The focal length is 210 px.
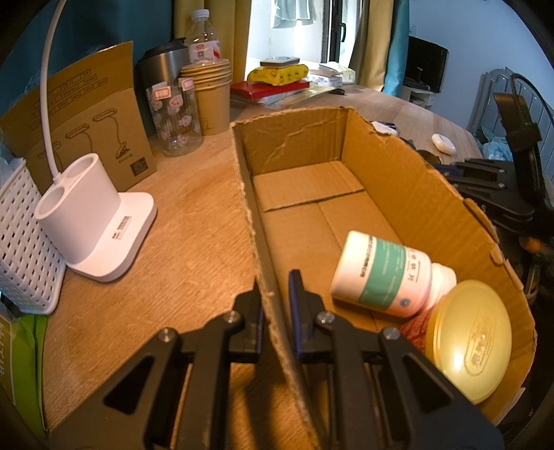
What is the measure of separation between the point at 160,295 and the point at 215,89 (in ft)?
0.87

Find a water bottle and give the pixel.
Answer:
(203, 35)

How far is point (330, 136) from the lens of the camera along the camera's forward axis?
0.668ft

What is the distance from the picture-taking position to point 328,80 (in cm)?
47.6

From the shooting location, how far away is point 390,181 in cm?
15.7

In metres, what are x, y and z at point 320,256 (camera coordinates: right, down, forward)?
(0.033, 0.024, 0.153)

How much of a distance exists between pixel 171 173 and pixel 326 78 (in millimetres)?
498

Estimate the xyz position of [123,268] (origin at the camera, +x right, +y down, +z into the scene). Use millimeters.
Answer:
(-123, 37, 138)

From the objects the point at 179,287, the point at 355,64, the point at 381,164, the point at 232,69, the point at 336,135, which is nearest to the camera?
the point at 179,287

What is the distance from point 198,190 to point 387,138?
0.19 metres

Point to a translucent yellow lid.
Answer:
(467, 339)

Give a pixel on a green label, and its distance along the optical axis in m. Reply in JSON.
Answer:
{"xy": [388, 273], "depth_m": 0.095}

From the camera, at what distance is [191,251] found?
0.522 feet

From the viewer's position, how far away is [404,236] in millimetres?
152

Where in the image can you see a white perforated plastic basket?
[24, 239]

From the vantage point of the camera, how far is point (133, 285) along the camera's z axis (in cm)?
13.5

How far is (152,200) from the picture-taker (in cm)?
18.2

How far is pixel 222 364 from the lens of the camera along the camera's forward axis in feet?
0.18

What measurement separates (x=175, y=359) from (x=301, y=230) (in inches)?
5.22

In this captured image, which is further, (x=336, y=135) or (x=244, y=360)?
(x=336, y=135)

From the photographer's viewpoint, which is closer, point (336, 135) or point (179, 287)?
point (179, 287)
